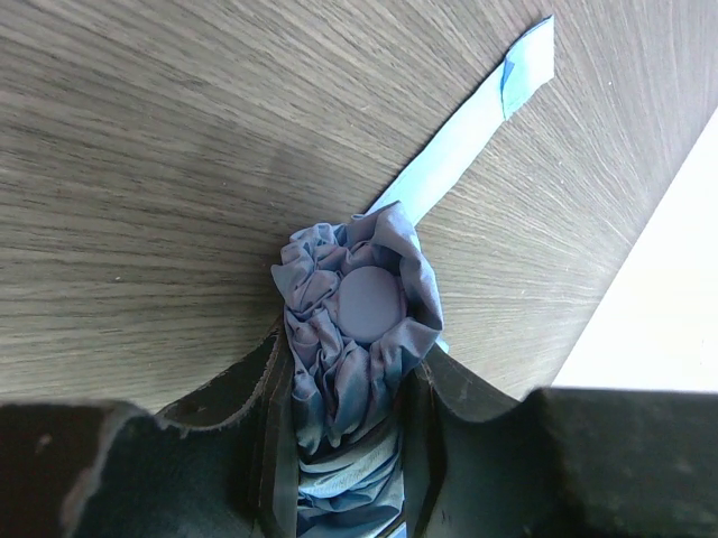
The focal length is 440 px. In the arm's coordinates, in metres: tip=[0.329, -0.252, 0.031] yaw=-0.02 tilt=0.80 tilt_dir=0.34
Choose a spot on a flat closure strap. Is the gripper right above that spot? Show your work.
Flat closure strap: pixel (471, 147)
Going straight down, the gripper lands at: (310, 297)
Offset right in the image ~ 0.090 m
Offset up in the image ~ 0.035 m
Image right, in the arm's axes = (cos(yaw), sin(yaw)) = (cos(-0.02), sin(-0.02)) = (1.000, -0.020)
Image up, in the arm's axes = (-sin(yaw), cos(yaw)) = (0.020, 1.000)
Move = offset right * image right + offset up * image up = 0.090 * (1.000, -0.020) + 0.035 * (0.020, 1.000) = (0.091, 0.033) m
New position = tip + move = (0.329, -0.252) + (0.091, 0.033) = (0.420, -0.219) m
Distance to move = sqrt(0.091**2 + 0.033**2) = 0.097 m
Lined up (within 0.02 m)? 0.097 >= 0.02, so no
